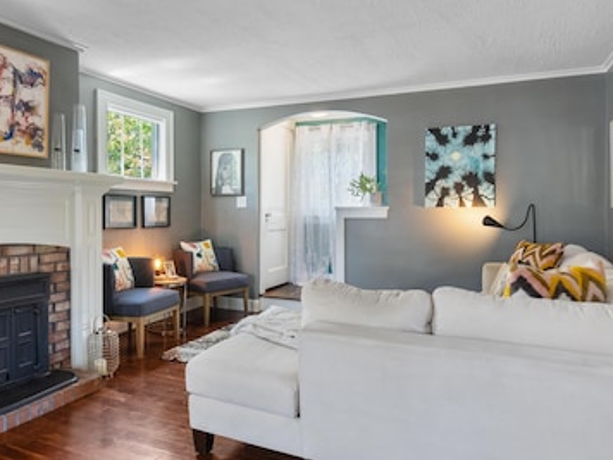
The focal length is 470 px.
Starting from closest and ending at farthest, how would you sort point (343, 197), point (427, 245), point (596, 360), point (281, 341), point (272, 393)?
point (596, 360) → point (272, 393) → point (281, 341) → point (427, 245) → point (343, 197)

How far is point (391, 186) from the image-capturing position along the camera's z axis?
16.0ft

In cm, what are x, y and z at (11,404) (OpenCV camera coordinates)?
(-162, 95, 249)

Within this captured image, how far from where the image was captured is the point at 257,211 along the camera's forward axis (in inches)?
214

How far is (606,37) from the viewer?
134 inches

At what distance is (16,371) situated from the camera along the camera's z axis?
9.10 ft

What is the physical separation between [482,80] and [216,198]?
10.3 ft

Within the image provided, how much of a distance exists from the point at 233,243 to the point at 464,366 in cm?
412

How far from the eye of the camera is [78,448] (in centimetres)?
228

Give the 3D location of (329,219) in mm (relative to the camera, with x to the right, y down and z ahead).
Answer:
(293, -146, 6372)

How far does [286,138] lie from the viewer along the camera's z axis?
633 cm

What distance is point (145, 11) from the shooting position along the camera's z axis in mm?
2737

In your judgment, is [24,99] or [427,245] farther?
[427,245]

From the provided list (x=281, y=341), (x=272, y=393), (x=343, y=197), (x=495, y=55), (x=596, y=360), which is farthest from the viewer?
(x=343, y=197)

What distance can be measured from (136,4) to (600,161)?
12.9 feet

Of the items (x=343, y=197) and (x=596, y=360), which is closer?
(x=596, y=360)

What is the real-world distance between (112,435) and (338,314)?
55.5 inches

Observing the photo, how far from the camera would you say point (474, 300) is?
186 centimetres

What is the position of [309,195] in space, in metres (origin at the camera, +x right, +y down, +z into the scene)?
(0.01, -0.48, 6.43)

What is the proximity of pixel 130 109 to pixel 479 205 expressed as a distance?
349cm

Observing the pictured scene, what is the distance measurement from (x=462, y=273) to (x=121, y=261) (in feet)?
10.4

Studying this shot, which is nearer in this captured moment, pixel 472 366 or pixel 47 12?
pixel 472 366

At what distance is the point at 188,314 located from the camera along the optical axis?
5.22 metres
